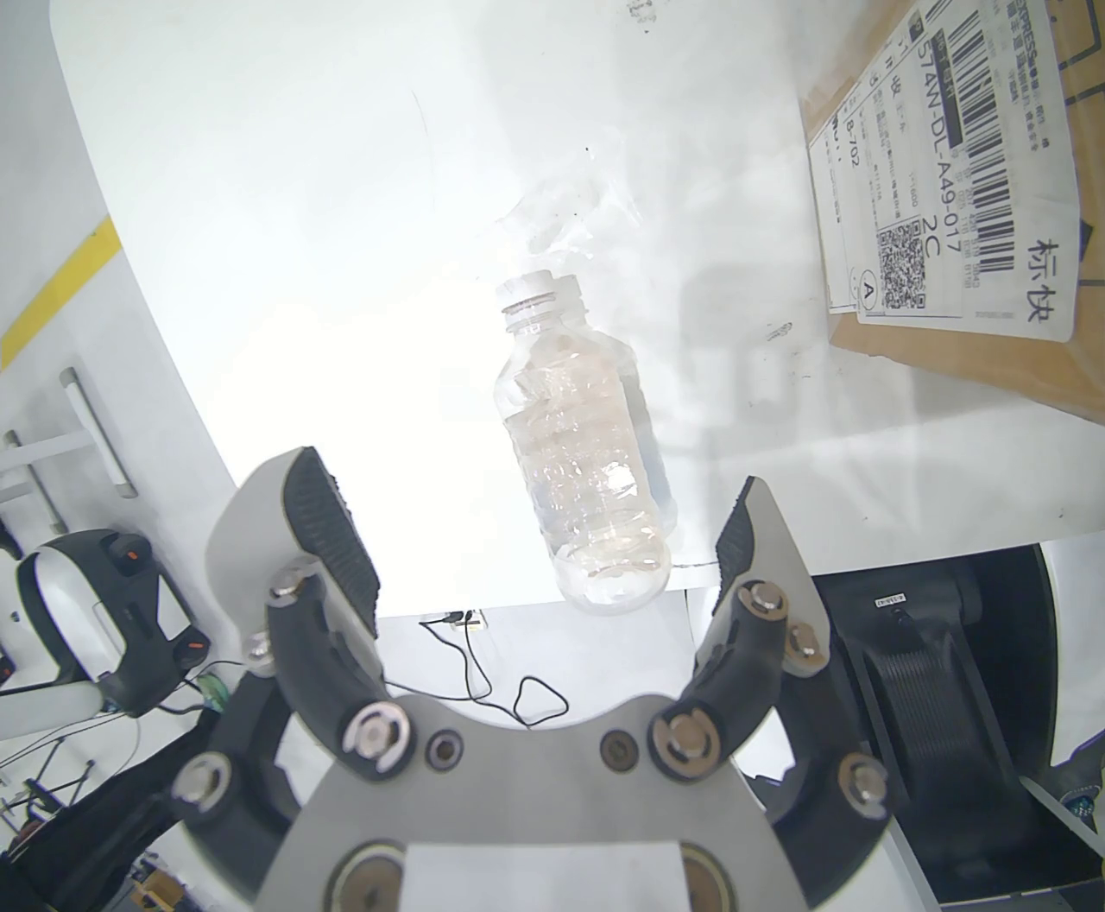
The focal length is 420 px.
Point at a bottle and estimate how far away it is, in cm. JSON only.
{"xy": [558, 388], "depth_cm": 20.2}
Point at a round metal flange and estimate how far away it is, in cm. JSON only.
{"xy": [366, 882], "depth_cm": 4.5}
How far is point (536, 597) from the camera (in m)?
0.310
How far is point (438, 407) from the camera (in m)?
0.279
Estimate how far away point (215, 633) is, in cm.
160.5
